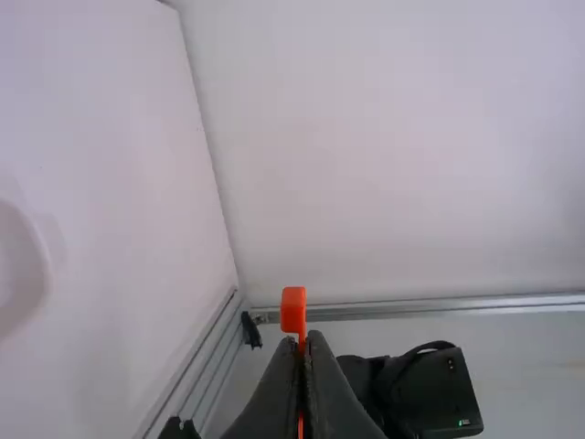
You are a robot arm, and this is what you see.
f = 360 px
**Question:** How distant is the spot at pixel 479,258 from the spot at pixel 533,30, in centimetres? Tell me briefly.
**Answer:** Somewhere around 50.5cm.

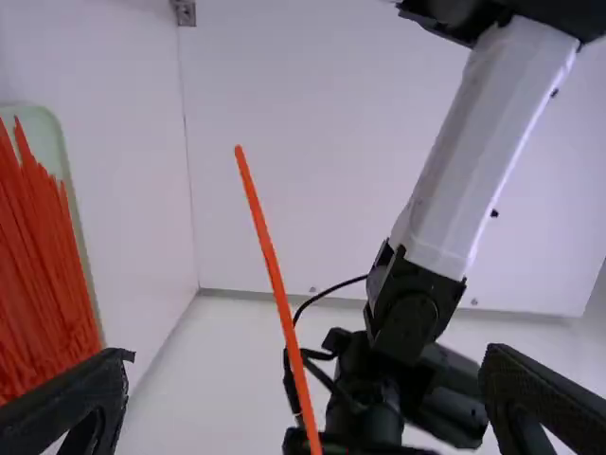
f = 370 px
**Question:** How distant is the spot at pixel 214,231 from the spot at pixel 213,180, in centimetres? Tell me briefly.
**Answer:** Somewhere around 13.0cm.

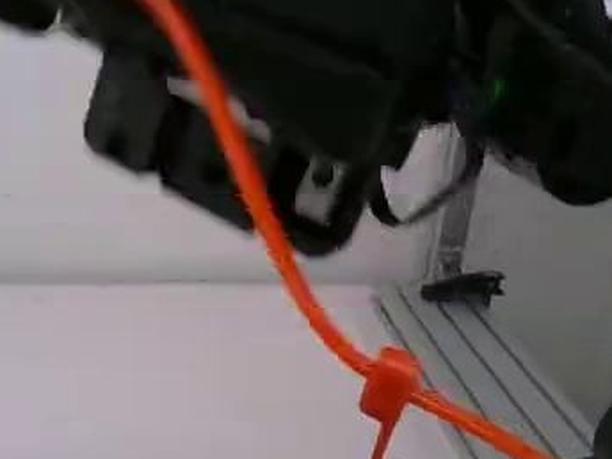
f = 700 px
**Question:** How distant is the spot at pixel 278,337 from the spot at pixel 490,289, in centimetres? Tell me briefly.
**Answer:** Somewhere around 27.1cm.

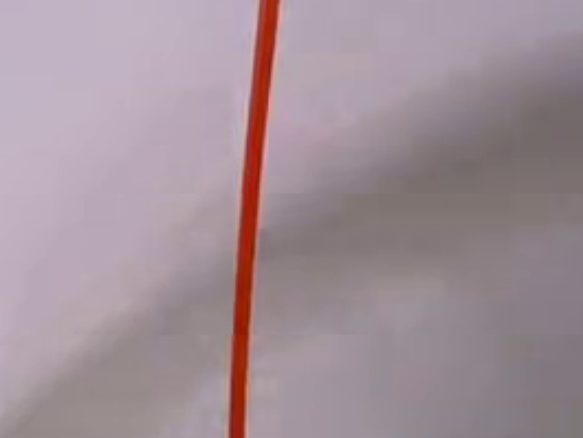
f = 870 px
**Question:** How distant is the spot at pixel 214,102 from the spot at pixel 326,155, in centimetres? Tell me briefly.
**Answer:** Somewhere around 3.2cm.

